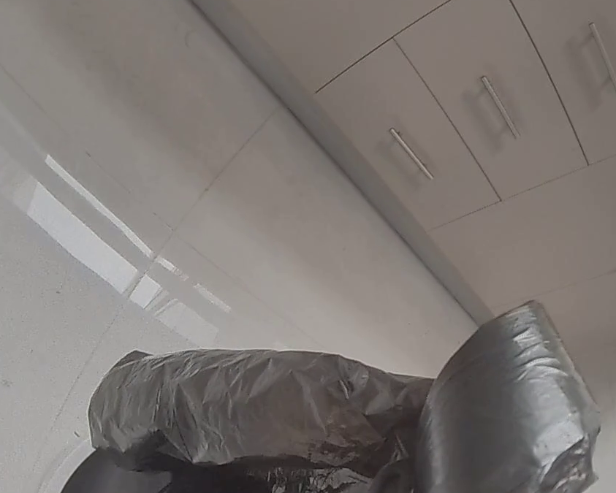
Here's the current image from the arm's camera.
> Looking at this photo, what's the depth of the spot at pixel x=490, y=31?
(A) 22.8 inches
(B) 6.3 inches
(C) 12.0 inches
A
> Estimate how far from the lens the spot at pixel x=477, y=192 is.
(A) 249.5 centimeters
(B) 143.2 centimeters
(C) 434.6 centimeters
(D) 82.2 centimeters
D
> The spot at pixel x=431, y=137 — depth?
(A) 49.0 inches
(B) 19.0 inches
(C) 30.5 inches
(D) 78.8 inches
C
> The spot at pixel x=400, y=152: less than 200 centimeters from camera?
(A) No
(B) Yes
B
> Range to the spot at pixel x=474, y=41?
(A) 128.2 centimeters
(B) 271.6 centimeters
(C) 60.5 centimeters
C
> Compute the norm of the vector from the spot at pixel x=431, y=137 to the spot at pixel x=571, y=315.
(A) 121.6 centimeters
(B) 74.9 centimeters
B
